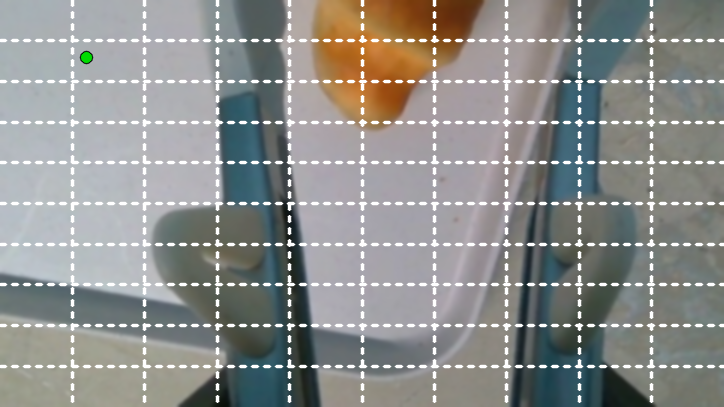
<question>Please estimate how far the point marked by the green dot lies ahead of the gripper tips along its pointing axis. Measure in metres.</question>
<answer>0.104m</answer>
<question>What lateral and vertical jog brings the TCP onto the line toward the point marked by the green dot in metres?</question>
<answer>0.102m to the left / 0.026m up</answer>
